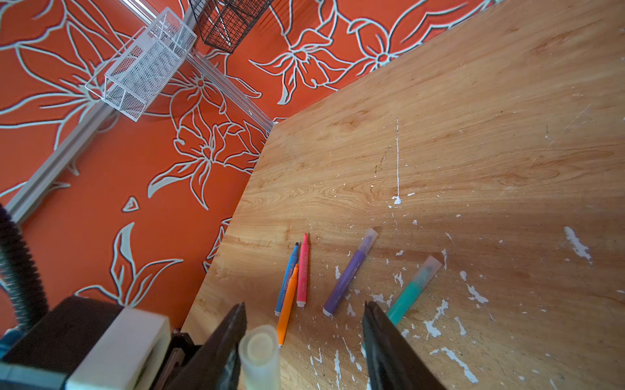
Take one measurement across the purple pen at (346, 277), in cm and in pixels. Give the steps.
Physical size ~ 13.3 cm
Edge pixels: (325, 314), (374, 230)
Size in the image = sqrt((374 - 325)**2 + (314 - 230)**2) = 97 px
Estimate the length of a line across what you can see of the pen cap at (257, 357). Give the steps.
Physical size ~ 1.4 cm
Edge pixels: (240, 359), (279, 356)
Size in the image = sqrt((279 - 240)**2 + (359 - 356)**2) = 39 px
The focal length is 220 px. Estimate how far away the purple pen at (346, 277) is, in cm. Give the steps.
Depth = focal length * physical size / size in the image = 220 * 13.3 / 97 = 30.2 cm
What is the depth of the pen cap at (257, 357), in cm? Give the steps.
Depth = focal length * physical size / size in the image = 220 * 1.4 / 39 = 7.9 cm
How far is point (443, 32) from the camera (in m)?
0.47
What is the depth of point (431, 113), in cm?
36.8
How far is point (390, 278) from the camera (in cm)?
28.6
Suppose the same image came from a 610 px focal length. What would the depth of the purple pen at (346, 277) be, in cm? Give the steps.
Depth = focal length * physical size / size in the image = 610 * 13.3 / 97 = 83.6 cm
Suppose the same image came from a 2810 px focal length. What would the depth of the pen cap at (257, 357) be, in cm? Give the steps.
Depth = focal length * physical size / size in the image = 2810 * 1.4 / 39 = 100.9 cm
